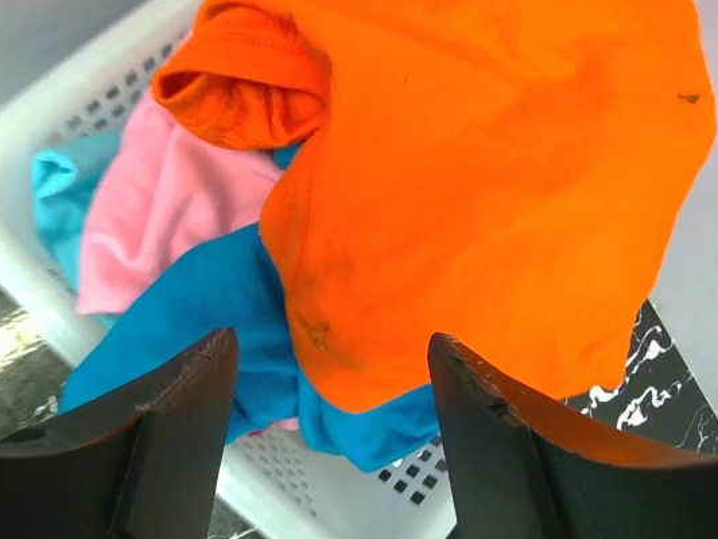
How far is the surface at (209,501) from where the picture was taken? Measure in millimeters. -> From the lens, the surface at (209,501) is about 120 mm away.
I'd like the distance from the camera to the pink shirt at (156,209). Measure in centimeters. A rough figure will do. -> The z-distance from the camera to the pink shirt at (156,209) is 20 cm.
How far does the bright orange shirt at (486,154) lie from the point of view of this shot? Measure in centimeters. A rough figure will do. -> The estimated depth of the bright orange shirt at (486,154) from the camera is 21 cm.
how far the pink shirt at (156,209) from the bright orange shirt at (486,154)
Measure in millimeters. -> The pink shirt at (156,209) and the bright orange shirt at (486,154) sit about 130 mm from each other.
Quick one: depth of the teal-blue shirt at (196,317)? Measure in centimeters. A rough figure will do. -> The camera is separated from the teal-blue shirt at (196,317) by 20 cm.
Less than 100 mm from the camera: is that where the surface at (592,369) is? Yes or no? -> No.
